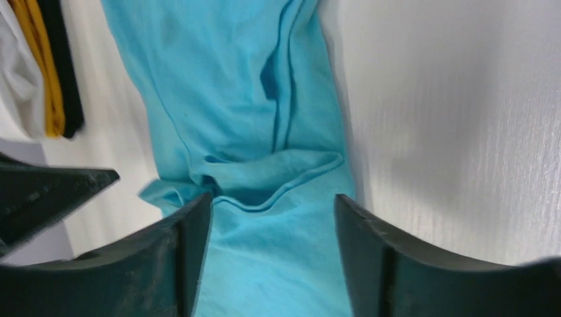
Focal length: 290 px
Q1. By what amount is the surface at <92, 34> deeper than the surface at <133, 239>? In centimetres, please. Number only.
A1. 24.4

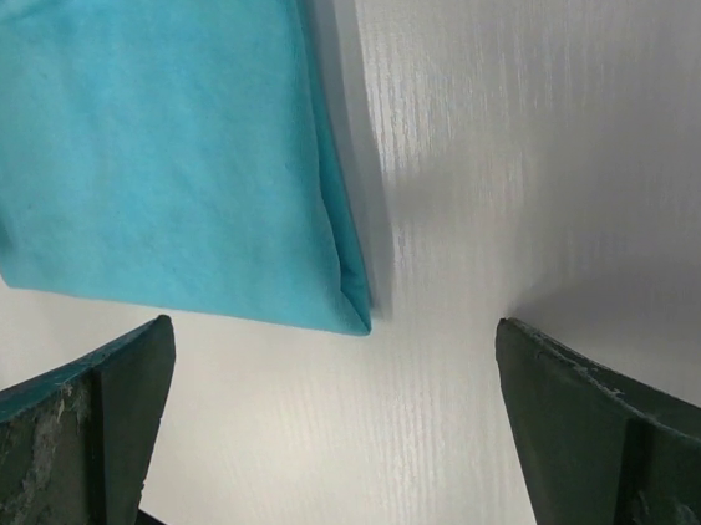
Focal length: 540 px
Q2. By what amount is the surface at <409, 404> deeper than the surface at <585, 225>? In centimetres, please. Number only.
A2. 5.7

